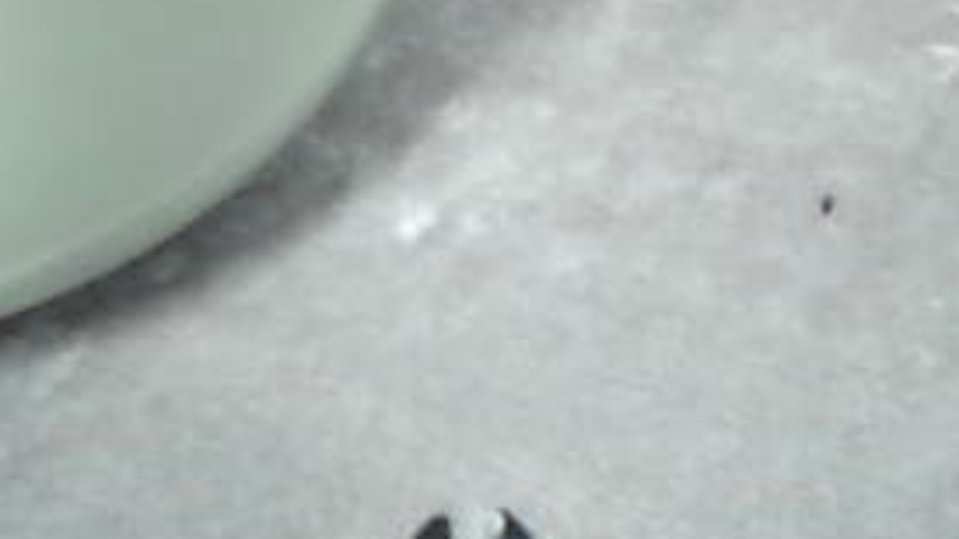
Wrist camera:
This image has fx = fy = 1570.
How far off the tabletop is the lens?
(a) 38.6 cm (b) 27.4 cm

b

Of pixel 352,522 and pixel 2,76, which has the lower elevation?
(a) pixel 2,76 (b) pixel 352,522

b

